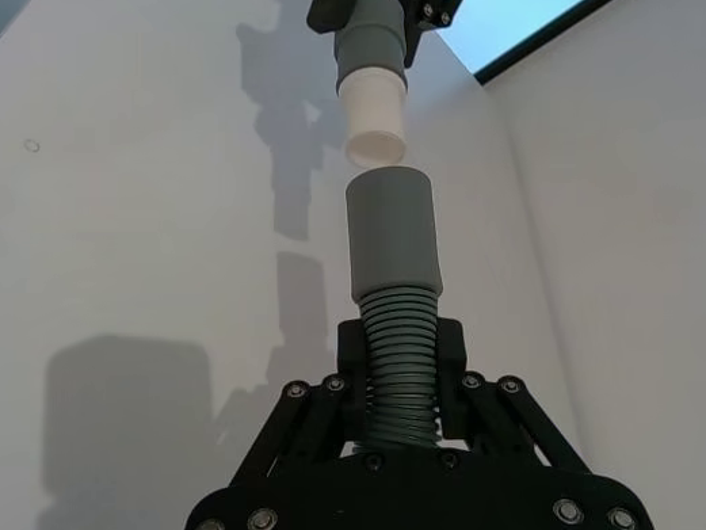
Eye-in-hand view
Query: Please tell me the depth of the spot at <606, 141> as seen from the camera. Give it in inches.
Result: around 29.6 in
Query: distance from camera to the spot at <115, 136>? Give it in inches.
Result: around 9.5 in
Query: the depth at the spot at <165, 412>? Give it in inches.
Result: around 8.2 in
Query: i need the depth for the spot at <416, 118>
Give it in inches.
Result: around 23.1 in
